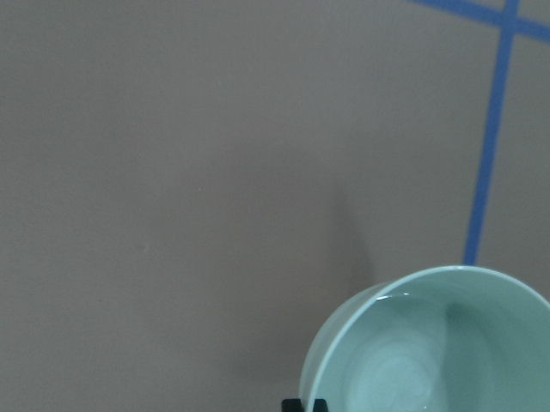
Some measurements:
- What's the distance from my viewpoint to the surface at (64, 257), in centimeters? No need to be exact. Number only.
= 20
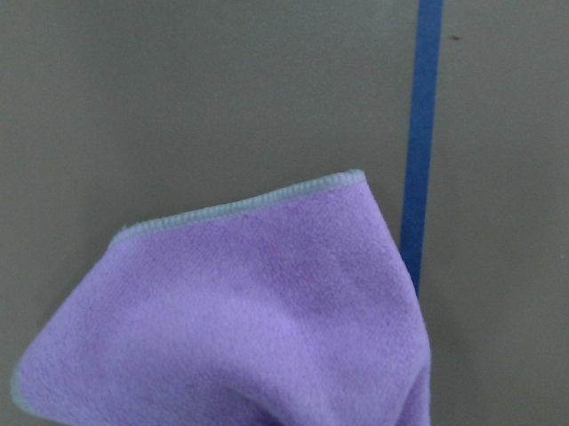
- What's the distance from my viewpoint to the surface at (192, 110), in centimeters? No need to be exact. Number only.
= 18
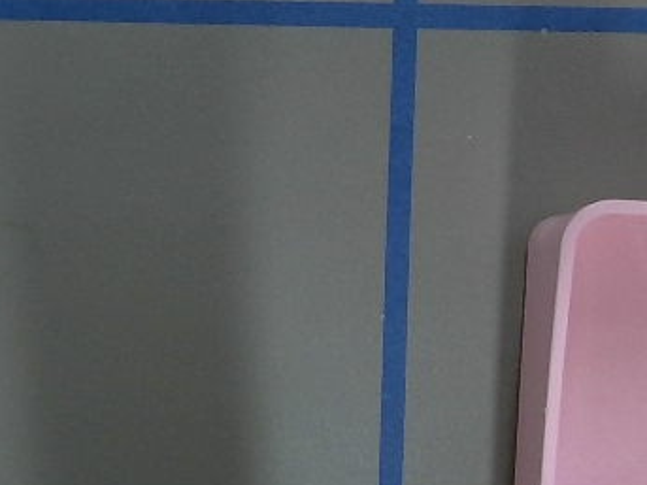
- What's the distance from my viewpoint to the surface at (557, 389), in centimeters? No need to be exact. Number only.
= 26
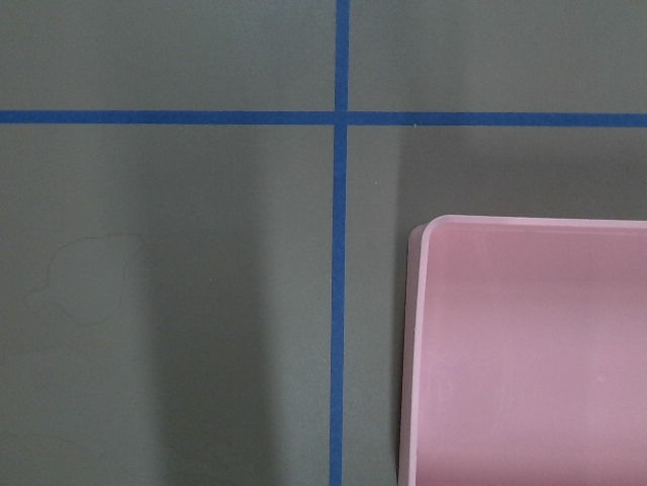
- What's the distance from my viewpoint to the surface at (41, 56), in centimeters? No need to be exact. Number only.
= 36
